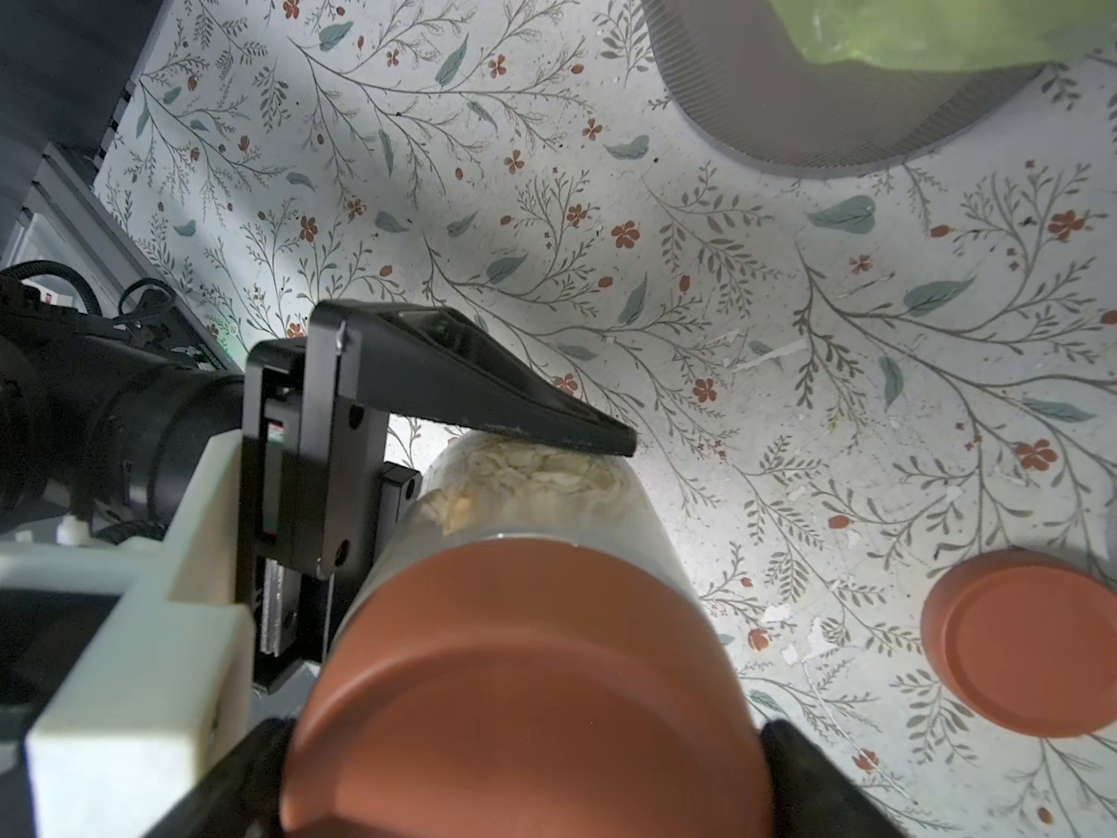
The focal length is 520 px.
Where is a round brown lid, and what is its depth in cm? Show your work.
Pixel: (526, 768)
Edges: (296, 733), (754, 733)
Size in the image = 754 - 296 = 458 px
Physical size ≈ 7.0 cm
Distance = focal length × physical size / size in the image = 520 × 7.0 / 458 = 7.9 cm
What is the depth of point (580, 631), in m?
0.08
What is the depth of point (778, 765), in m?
0.09
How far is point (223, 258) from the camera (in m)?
0.46
